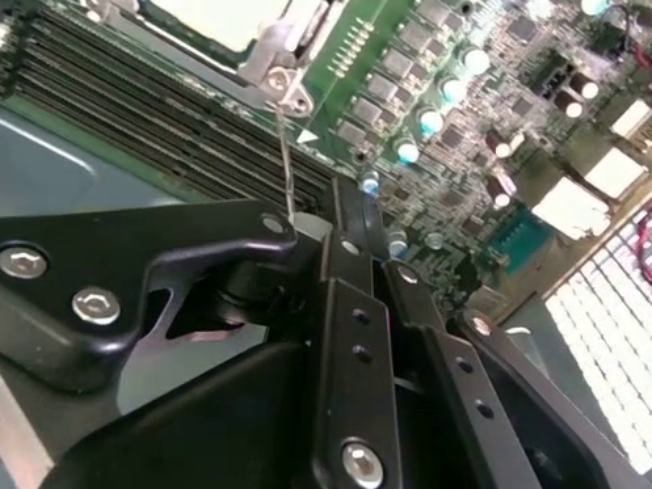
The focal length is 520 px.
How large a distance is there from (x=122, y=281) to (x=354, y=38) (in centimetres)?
14.3

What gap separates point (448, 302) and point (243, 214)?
0.160 m

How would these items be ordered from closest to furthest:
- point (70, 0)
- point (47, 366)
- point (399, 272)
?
point (47, 366) < point (399, 272) < point (70, 0)

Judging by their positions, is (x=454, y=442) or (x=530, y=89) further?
(x=530, y=89)

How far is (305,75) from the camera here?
19.6 centimetres

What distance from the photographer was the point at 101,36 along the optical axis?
18.8 cm

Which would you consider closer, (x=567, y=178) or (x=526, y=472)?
(x=526, y=472)

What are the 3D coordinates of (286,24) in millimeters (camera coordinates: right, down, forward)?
(-14, -77, 181)

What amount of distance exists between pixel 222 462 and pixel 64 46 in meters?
0.182

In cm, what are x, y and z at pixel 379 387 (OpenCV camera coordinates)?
(0.8, 2.1, 7.7)

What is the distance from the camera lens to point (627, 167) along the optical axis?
0.184m

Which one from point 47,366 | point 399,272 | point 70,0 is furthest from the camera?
point 70,0

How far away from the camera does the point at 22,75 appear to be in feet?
0.630

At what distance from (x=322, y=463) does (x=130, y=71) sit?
0.582 ft

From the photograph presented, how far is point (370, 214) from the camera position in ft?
0.484

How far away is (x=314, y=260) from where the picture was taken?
0.386 feet

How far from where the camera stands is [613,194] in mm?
190

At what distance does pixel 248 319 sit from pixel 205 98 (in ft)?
0.389

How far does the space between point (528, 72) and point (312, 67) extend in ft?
0.262

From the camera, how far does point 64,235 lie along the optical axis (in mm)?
79

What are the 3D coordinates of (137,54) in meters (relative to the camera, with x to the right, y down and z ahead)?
(-0.070, -0.071, 0.191)

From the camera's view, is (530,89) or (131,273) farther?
(530,89)

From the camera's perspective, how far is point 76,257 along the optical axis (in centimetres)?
7.7
